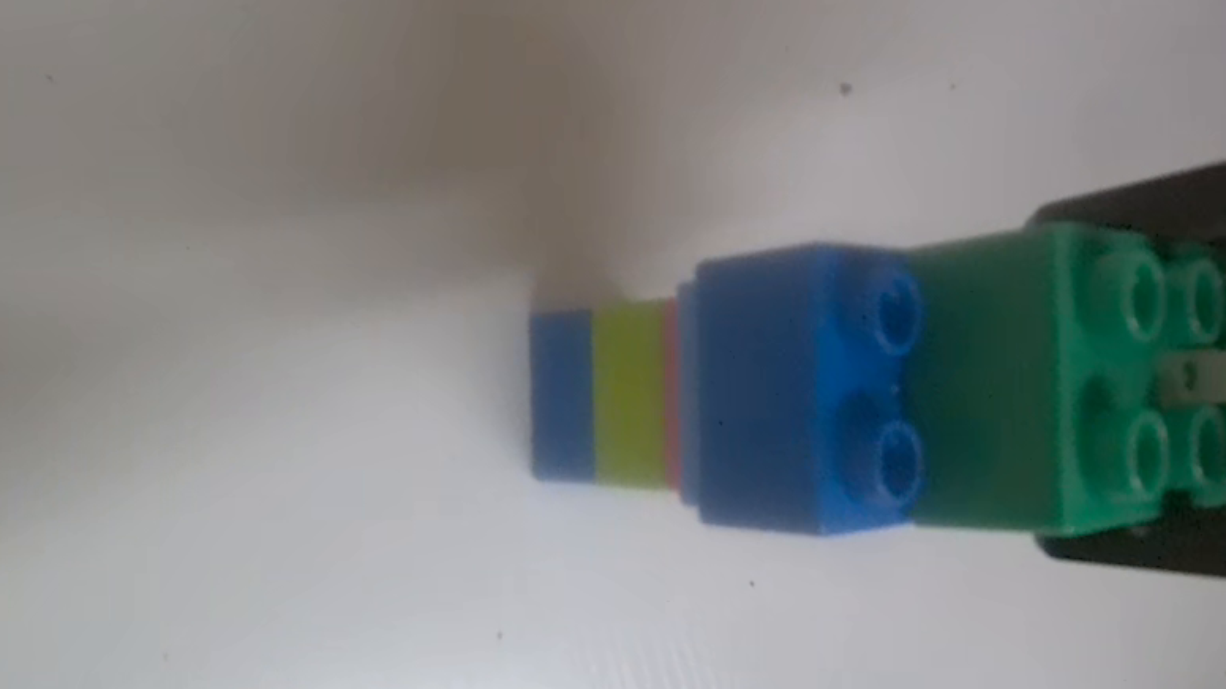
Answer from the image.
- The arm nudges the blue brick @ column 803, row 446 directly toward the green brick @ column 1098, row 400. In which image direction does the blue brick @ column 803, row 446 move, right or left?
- Right
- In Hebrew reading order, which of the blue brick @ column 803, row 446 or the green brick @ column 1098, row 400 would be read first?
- The green brick
